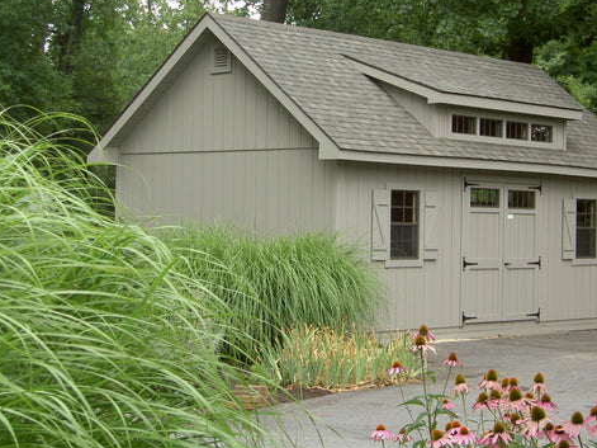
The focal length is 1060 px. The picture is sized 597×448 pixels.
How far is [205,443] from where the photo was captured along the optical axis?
3.54 meters

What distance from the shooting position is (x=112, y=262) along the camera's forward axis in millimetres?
3817

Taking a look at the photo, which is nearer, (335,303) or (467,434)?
(467,434)

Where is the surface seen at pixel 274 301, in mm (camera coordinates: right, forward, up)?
(-253, 11229, -814)

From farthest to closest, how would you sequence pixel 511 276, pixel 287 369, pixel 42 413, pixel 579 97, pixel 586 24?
pixel 579 97, pixel 586 24, pixel 511 276, pixel 287 369, pixel 42 413

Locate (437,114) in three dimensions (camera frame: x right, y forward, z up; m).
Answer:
(1.99, 15.02, 1.55)

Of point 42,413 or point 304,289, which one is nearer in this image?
point 42,413

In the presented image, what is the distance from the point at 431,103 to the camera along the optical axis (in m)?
14.9

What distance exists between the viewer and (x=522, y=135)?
16.6 meters

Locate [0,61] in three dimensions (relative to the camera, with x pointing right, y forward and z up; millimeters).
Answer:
(-7998, 28555, 4360)

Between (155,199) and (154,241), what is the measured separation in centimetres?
1252

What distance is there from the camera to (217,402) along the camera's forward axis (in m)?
3.64

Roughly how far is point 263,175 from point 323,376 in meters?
4.82

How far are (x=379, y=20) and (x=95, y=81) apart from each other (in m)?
9.32

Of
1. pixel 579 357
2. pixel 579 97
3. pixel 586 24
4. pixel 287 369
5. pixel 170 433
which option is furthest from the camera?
pixel 579 97

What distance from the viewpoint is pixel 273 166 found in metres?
14.4

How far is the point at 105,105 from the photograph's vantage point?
32.0 m

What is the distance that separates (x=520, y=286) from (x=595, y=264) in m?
2.13

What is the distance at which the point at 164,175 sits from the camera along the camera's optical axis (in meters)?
16.2

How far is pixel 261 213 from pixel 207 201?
1205 millimetres

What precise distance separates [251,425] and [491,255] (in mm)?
12388

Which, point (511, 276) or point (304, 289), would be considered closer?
point (304, 289)

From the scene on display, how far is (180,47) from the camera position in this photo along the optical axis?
50.5ft
